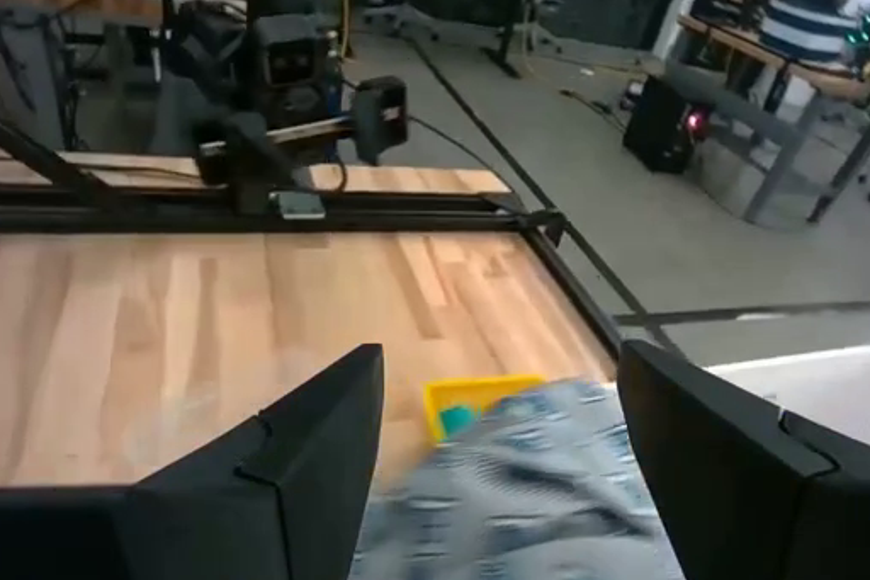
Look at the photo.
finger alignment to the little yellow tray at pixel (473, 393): Left by 0.2 centimeters; down by 19.9 centimeters
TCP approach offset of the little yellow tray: 31.2 centimeters
